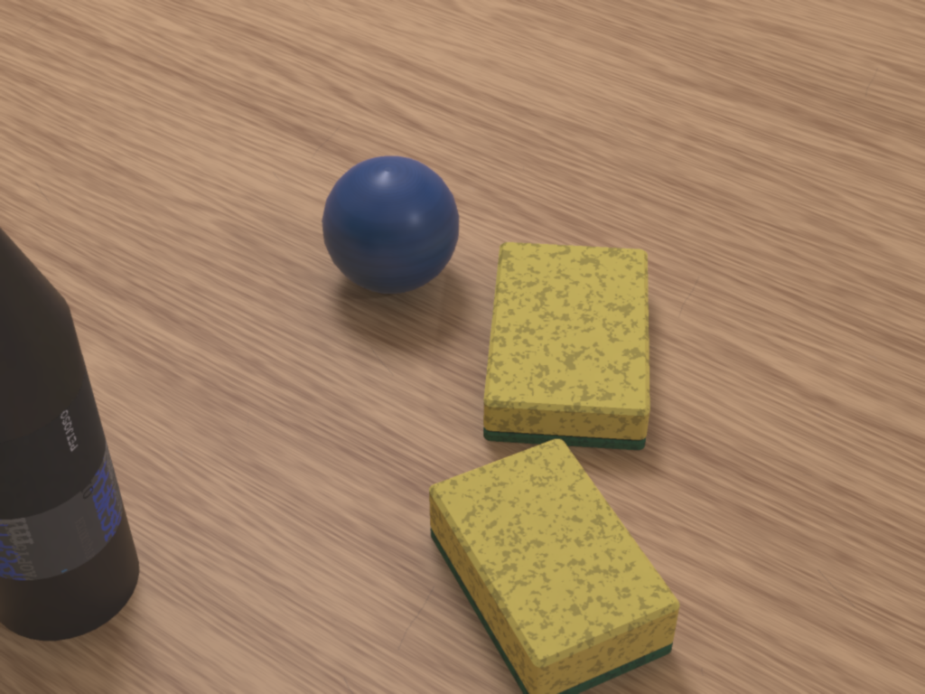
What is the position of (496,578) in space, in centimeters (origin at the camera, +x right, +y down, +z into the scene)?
(1.3, 8.8, 52.2)

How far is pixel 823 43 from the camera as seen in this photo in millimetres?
847

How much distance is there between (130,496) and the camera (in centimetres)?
59.3

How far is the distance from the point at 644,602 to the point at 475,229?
26.6 centimetres

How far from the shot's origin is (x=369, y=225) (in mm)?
639

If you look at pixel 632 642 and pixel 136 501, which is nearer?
pixel 632 642

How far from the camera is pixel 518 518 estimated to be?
543 millimetres

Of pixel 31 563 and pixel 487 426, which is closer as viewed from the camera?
pixel 31 563

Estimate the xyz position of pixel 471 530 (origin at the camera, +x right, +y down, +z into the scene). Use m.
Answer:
(0.003, 0.072, 0.538)

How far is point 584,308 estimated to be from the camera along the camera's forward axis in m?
0.639

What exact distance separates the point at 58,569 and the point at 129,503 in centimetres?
8.0

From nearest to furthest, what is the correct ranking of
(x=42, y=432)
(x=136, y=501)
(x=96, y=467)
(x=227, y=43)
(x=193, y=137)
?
(x=42, y=432) → (x=96, y=467) → (x=136, y=501) → (x=193, y=137) → (x=227, y=43)

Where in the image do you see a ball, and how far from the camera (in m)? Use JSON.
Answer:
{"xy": [390, 224], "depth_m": 0.638}

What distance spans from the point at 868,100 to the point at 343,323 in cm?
34.8

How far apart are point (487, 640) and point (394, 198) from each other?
0.212m

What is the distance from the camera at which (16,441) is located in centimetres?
46.3

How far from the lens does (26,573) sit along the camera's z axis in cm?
51.0

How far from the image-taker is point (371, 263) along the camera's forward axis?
2.118ft
